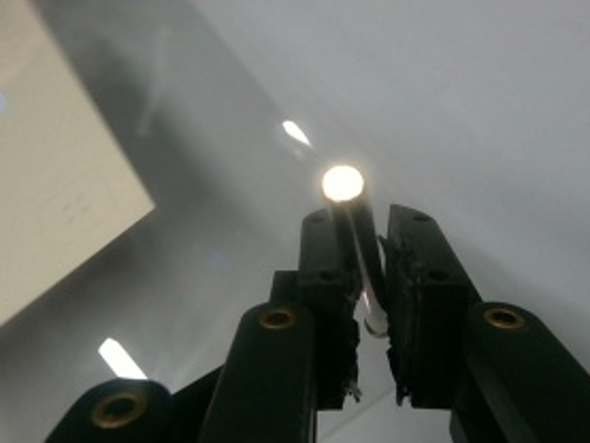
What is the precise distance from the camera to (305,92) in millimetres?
240

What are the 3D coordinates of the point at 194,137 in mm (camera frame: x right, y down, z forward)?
(-52, -44, 246)

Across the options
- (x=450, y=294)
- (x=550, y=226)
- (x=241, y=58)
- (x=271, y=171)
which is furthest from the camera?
(x=241, y=58)

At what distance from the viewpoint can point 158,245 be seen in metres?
0.219

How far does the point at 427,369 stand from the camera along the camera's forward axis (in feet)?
0.250

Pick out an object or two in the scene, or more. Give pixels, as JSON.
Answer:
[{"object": "clear sheet", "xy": [220, 184]}]

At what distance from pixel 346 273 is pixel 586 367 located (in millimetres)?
118

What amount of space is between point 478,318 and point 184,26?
0.914 ft

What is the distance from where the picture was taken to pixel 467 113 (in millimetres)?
207

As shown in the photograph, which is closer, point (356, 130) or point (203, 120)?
point (356, 130)

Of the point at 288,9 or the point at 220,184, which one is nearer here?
the point at 220,184

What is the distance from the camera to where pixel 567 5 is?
0.722ft

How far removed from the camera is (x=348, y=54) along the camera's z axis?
244mm

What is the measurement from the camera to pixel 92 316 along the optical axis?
0.211 meters

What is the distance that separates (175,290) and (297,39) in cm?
15.3

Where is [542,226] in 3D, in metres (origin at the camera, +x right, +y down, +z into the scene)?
(0.096, 0.002, 0.175)

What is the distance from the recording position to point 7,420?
198 mm

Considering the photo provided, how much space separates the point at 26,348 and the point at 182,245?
8.2 cm
